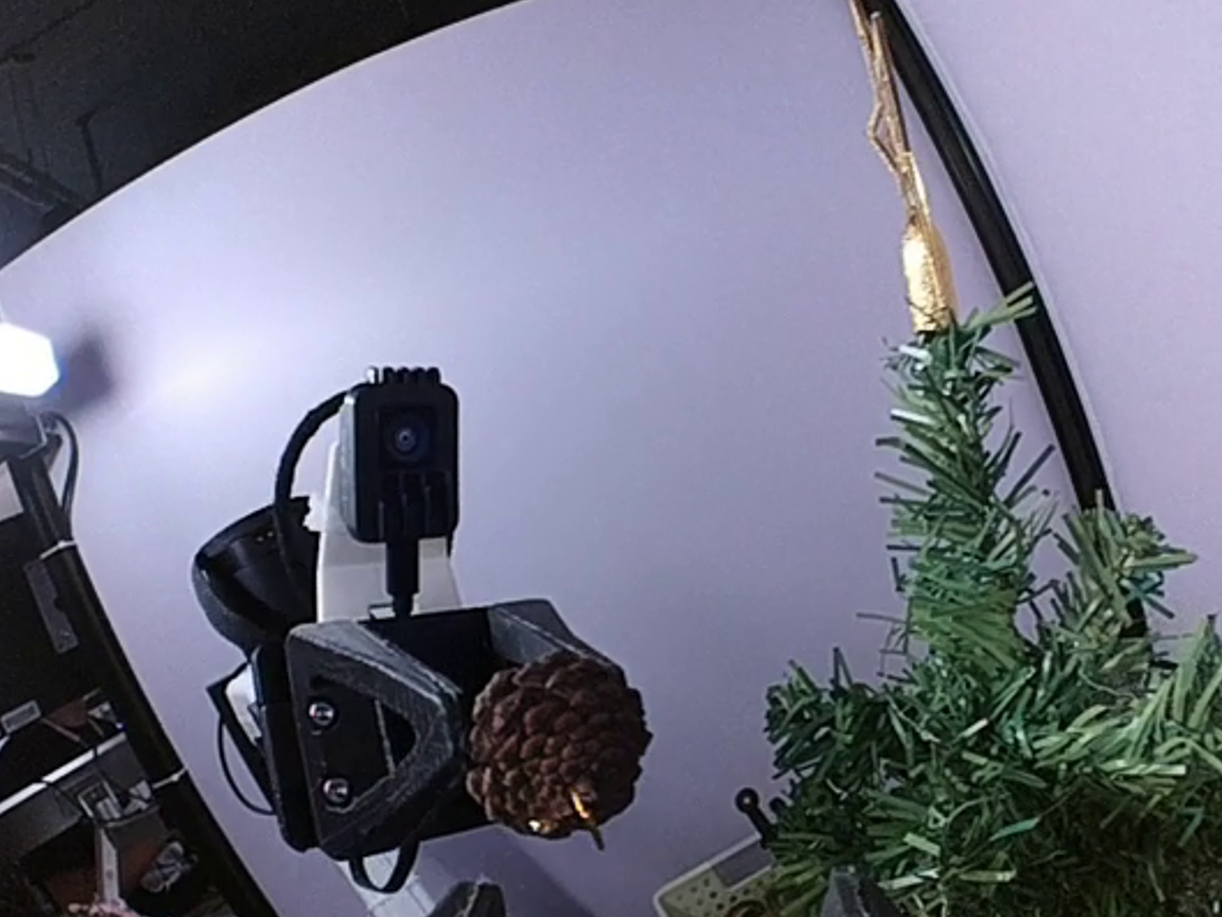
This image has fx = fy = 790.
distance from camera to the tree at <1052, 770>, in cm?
Approx. 15.9 cm
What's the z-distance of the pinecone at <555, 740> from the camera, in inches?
Approx. 5.9 in
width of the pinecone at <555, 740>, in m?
Approx. 0.036 m
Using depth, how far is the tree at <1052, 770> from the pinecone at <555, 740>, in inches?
Approx. 4.4 in
